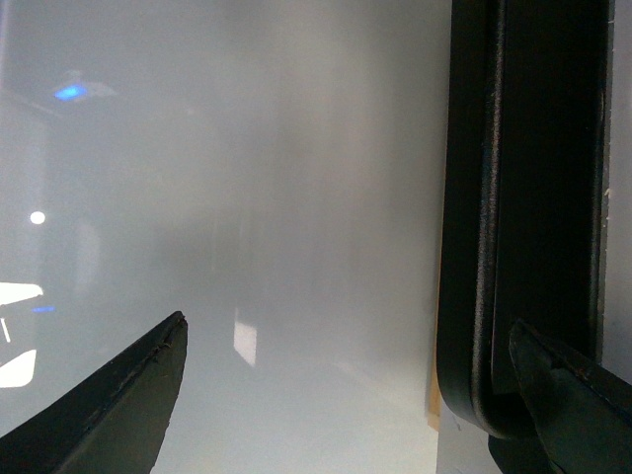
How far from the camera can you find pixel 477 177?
90 millimetres

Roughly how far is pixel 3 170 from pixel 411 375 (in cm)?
28.1

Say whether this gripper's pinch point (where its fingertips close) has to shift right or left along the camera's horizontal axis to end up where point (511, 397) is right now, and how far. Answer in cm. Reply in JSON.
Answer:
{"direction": "right", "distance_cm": 4.1}

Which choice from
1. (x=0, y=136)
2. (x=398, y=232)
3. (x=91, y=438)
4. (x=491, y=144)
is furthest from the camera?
(x=398, y=232)

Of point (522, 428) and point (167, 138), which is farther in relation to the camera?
point (167, 138)

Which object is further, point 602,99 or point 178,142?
point 178,142

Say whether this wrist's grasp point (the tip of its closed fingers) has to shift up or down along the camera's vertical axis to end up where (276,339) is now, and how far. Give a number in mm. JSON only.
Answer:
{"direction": "down", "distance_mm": 39}

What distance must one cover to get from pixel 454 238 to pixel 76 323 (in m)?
0.190

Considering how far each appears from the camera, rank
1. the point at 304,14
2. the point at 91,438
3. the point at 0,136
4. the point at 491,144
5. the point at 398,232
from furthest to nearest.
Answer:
1. the point at 398,232
2. the point at 304,14
3. the point at 0,136
4. the point at 491,144
5. the point at 91,438

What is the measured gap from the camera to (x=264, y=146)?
9.52 inches

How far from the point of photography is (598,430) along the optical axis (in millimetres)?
73

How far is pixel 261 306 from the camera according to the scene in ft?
0.798

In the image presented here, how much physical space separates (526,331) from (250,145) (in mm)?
189

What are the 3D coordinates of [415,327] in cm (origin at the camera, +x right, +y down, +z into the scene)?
(7.5, 6.5, 29.8)

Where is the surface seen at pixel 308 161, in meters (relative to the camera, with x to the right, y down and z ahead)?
(-0.005, -0.052, 0.255)

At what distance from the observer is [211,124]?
0.746 ft

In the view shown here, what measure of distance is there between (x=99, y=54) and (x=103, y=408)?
0.198 meters

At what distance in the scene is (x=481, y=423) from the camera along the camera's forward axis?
0.314ft

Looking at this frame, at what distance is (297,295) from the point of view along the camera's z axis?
25.4 centimetres

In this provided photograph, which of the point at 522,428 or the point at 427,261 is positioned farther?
the point at 427,261

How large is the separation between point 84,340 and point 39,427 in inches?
6.17

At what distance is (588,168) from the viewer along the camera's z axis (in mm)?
100

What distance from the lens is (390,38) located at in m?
0.283

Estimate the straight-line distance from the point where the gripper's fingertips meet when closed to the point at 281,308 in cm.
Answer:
15.3

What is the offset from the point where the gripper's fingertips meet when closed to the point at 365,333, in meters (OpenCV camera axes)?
(0.027, 0.042, 0.178)

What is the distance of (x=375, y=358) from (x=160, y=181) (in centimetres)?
18.6

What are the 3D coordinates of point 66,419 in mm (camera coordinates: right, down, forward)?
(-41, 29, 64)
